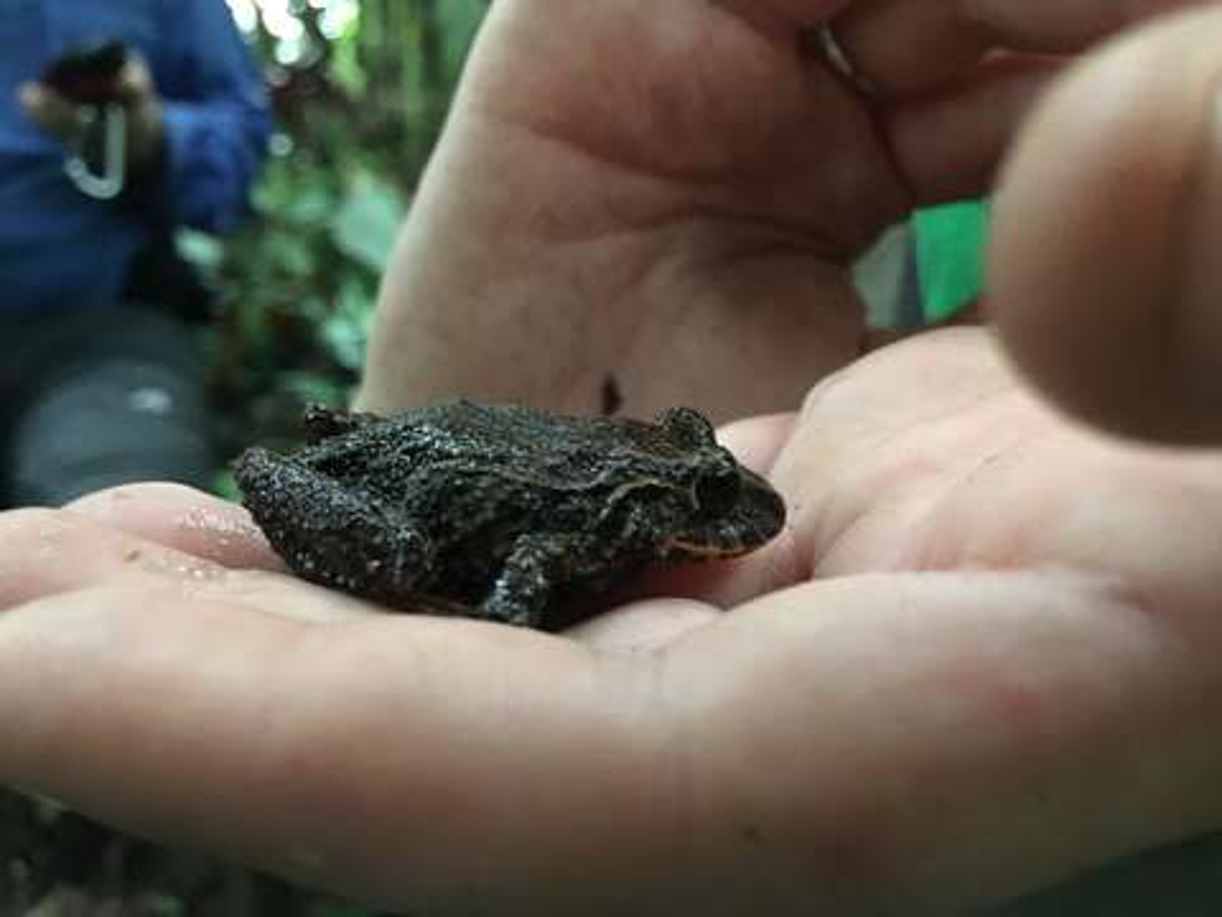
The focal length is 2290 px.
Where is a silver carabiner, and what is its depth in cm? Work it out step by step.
Pixel: (110, 154)
Edge pixels: (95, 199), (108, 103)
Size in the image = √((108 − 95)² + (199 − 103)²) = 97 px
Physical size ≈ 7.0 cm
Distance = focal length × physical size ÷ size in the image = 2290 × 7.0 ÷ 97 = 165.3 cm
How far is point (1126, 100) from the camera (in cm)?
59.1
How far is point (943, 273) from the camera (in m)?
1.297
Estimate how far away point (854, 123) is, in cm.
118.2
